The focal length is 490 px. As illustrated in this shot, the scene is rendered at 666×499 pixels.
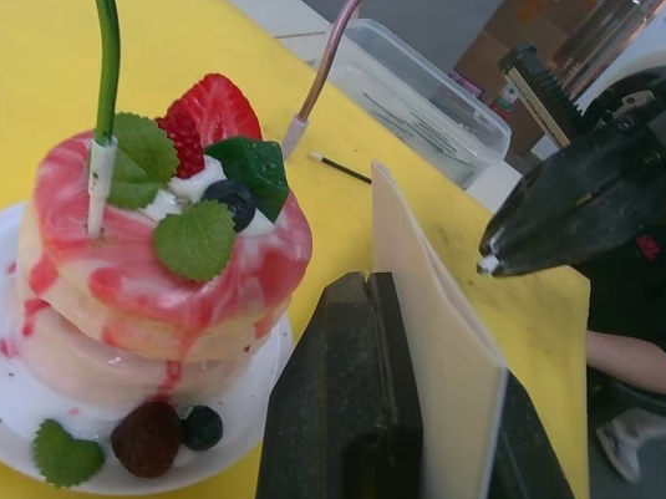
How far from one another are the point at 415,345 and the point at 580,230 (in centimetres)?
9.1

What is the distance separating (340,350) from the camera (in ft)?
0.21

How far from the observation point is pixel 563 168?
0.443 ft

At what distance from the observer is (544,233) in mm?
128

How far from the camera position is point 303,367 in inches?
2.54

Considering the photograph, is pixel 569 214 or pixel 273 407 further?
pixel 569 214

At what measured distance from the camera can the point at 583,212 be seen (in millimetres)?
132

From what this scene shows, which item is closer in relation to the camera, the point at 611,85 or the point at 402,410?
the point at 402,410

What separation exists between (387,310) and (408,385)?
13mm

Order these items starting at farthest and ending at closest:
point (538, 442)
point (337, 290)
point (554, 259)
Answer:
point (554, 259) > point (337, 290) > point (538, 442)

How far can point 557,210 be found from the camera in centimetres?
12.9

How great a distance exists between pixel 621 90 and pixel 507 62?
0.04 meters

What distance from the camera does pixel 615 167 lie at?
0.14 m

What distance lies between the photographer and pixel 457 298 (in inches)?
2.24

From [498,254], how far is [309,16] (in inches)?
26.84

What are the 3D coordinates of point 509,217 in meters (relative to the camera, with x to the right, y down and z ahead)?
(0.046, -0.008, 0.129)

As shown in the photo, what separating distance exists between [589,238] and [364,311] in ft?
0.29

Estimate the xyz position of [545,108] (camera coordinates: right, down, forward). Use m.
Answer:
(0.079, -0.052, 0.182)

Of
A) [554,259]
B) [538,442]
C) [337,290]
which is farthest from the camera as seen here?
[554,259]

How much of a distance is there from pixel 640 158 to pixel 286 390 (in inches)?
5.13

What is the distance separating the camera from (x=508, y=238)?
126 mm

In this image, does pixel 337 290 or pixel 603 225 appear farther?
pixel 603 225

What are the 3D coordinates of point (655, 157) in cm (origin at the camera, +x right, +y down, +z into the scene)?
(9.4, -2.7, 14.1)
